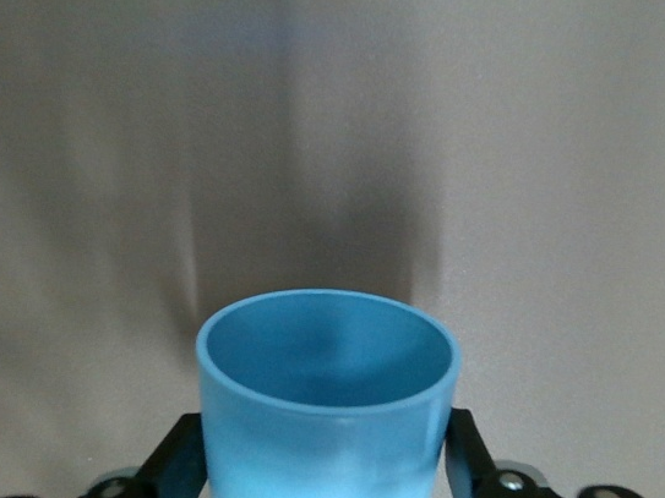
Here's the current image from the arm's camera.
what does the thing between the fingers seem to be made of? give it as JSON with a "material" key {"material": "plastic"}
Give me the direct distance from the surface at 480,409 to the cup at 327,423. Tell me briefly. Just about 10.1 cm.
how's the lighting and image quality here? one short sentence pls The light is uneven with soft shadows on the grey surface, and the image looks a bit grainy.
camera to the surface at 37,113 distance pls
Tell me briefly. 16.0 cm, roughly.
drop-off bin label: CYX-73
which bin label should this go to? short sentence It should go to the bin labelled CYX-73.
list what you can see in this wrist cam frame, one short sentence A blue cup and black gripper fingers in front of a plain grey surface.
Estimate depth: the surface at 508,472. Tell me briefly. 10.8 cm, roughly.
